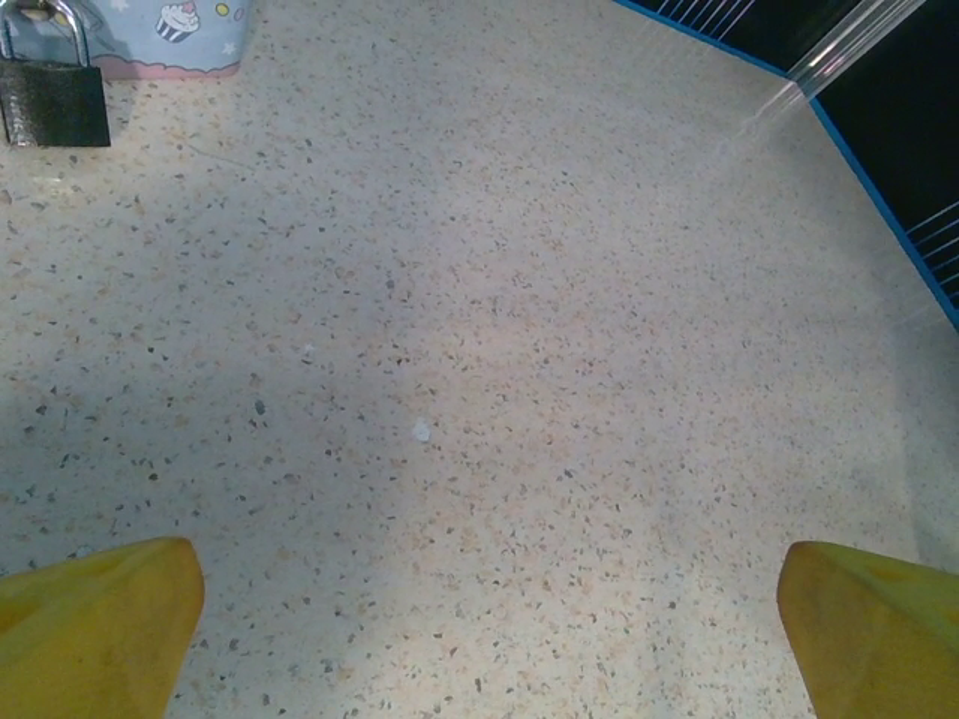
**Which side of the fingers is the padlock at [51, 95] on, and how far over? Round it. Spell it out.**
Left by sixteen centimetres.

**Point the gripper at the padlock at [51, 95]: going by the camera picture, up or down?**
Up.

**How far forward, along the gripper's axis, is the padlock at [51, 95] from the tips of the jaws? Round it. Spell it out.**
Fifteen centimetres.

